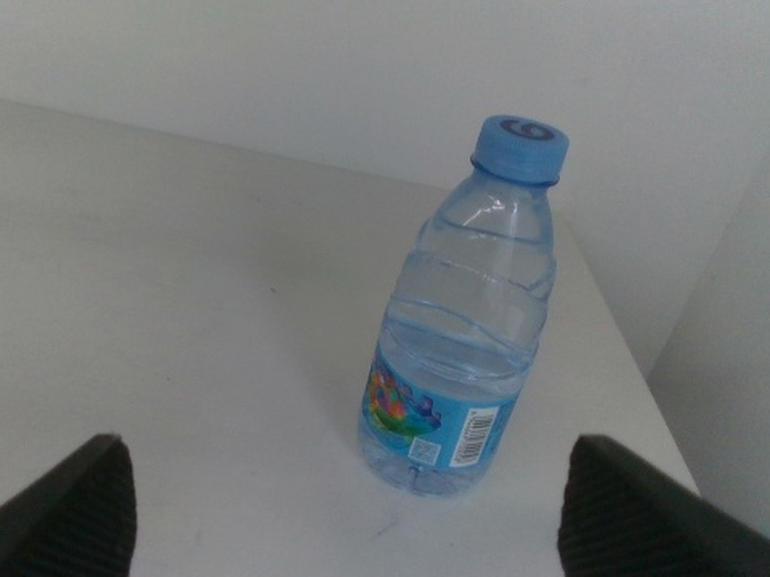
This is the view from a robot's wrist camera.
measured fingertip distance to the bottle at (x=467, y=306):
158mm
